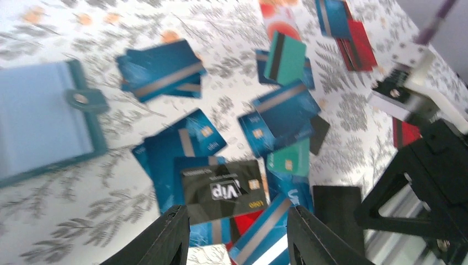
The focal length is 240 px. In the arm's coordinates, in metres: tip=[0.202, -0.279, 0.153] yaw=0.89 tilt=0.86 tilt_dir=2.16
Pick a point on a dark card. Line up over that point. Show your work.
Dark card: at (223, 187)
Where the gripper would land: (189, 222)
Error right in the picture ≈ 0.032 m
Error up in the picture ≈ 0.034 m
Picture right, in the arm's axes = (cos(yaw), sin(yaw)) = (cos(0.89), sin(0.89)) = (0.629, 0.777)
Picture up, in the arm's axes = (-sin(yaw), cos(yaw)) = (-0.777, 0.629)
Move = error right × picture right + error up × picture up = 0.032 × (0.629, 0.777) + 0.034 × (-0.777, 0.629) = (-0.006, 0.046) m
Goal = tip + move = (0.202, -0.279) + (-0.006, 0.046) = (0.196, -0.233) m
Distance to move = √((-0.006)² + 0.046²) = 0.046 m
Lined up before moving (within 0.02 m)? 0.046 ≥ 0.02, so no
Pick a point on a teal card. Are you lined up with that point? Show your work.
Teal card: at (286, 55)
Where the gripper would land: (189, 222)
Error right in the picture ≈ 0.121 m
Error up in the picture ≈ 0.219 m
Picture right, in the arm's axes = (cos(yaw), sin(yaw)) = (cos(0.89), sin(0.89)) = (0.629, 0.777)
Picture up, in the arm's axes = (-sin(yaw), cos(yaw)) = (-0.777, 0.629)
Move = error right × picture right + error up × picture up = 0.121 × (0.629, 0.777) + 0.219 × (-0.777, 0.629) = (-0.094, 0.232) m
Goal = tip + move = (0.202, -0.279) + (-0.094, 0.232) = (0.108, -0.047) m
Distance to move = √((-0.094)² + 0.232²) = 0.250 m
Lined up (within 0.02 m)? 0.250 ≥ 0.02, so no
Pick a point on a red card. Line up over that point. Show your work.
Red card: at (407, 133)
Where the gripper would land: (189, 222)
Error right in the picture ≈ 0.320 m
Error up in the picture ≈ 0.124 m
Picture right, in the arm's axes = (cos(yaw), sin(yaw)) = (cos(0.89), sin(0.89)) = (0.629, 0.777)
Picture up, in the arm's axes = (-sin(yaw), cos(yaw)) = (-0.777, 0.629)
Move = error right × picture right + error up × picture up = 0.320 × (0.629, 0.777) + 0.124 × (-0.777, 0.629) = (0.105, 0.327) m
Goal = tip + move = (0.202, -0.279) + (0.105, 0.327) = (0.307, 0.048) m
Distance to move = √(0.105² + 0.327²) = 0.343 m
Lined up before moving (within 0.02 m)? 0.343 ≥ 0.02, so no
